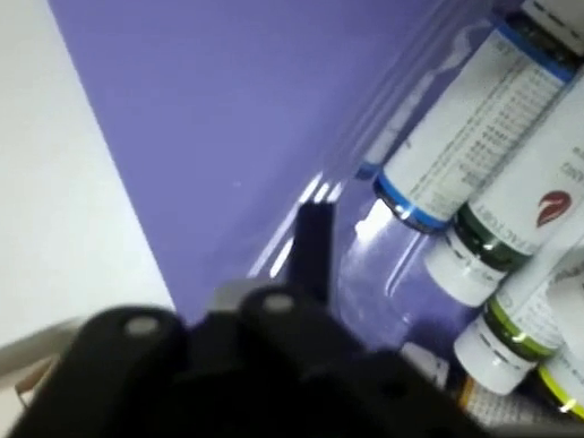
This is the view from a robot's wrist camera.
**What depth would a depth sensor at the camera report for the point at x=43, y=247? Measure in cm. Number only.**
27.9

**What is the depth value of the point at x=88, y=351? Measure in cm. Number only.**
11.1

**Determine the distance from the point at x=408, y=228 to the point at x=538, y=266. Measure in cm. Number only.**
4.3

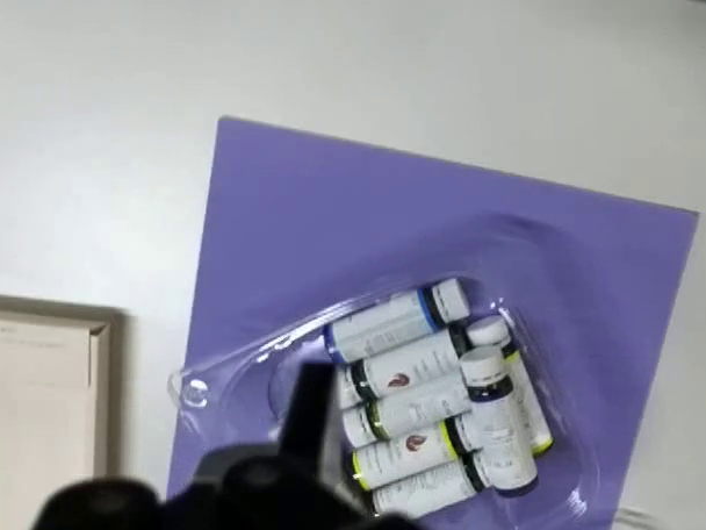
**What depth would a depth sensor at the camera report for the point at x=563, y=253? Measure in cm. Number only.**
45.4

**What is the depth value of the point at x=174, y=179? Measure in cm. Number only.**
47.7

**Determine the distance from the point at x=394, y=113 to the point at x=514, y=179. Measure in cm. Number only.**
7.3

